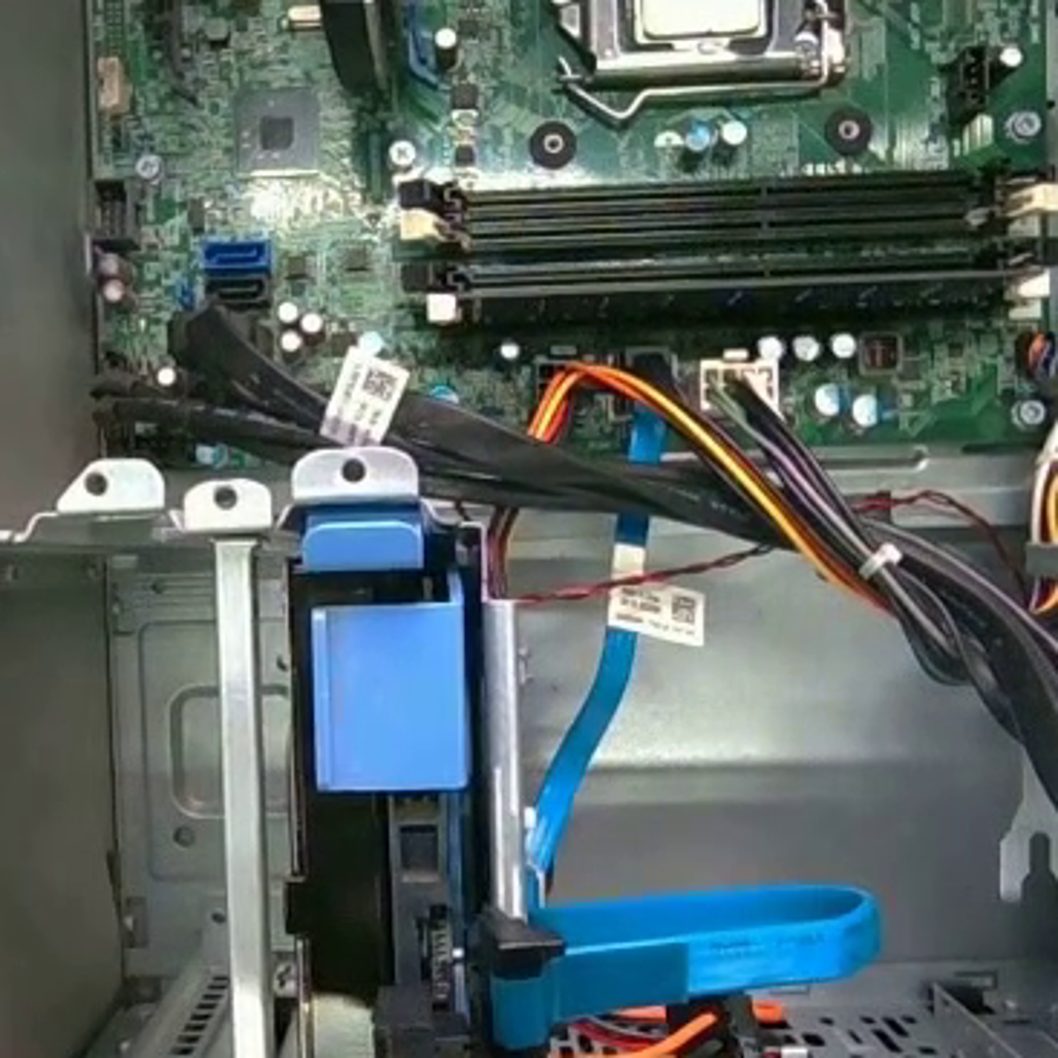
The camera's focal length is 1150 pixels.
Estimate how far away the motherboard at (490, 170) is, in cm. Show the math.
Physical span ≈ 24.2 cm
Edges: (93, 170), (1047, 170)
Apparent span = 1047 - 93 = 954 px
Distance from the camera = focal length * physical span / apparent span = 1150 * 24.2 / 954 = 29.2 cm
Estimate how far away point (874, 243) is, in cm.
28.8
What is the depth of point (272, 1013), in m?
0.167
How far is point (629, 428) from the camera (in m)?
0.288
